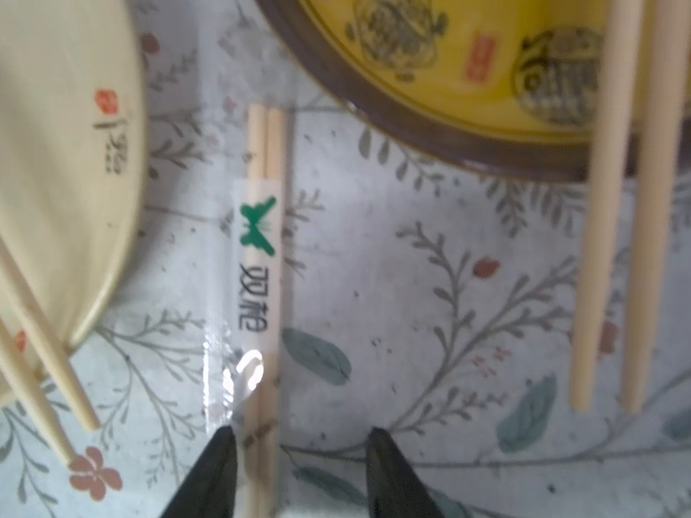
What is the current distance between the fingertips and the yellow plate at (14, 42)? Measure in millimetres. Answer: 133
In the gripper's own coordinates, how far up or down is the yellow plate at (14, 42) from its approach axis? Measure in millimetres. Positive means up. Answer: 97
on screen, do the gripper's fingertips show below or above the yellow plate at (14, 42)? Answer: below
